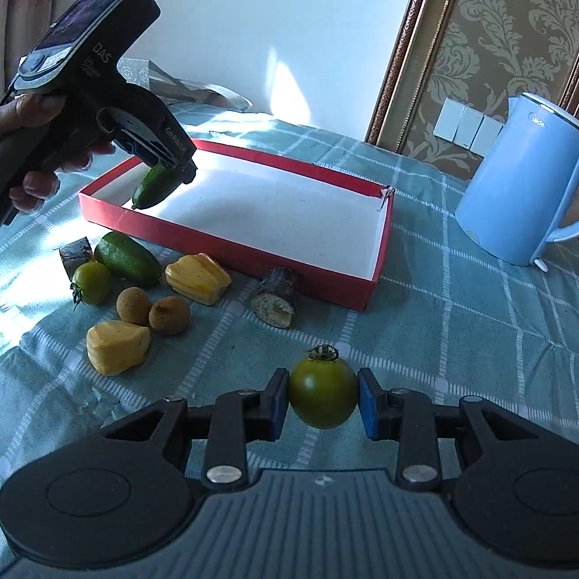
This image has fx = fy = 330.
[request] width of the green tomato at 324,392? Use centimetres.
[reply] 3.0 cm.
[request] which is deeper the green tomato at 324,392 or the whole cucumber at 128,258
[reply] The whole cucumber.
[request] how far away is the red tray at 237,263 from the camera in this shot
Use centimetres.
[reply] 27.7 cm.
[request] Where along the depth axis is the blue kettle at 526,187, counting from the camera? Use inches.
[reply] 14.4 in.
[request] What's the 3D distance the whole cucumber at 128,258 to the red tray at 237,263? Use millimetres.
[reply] 94 mm.
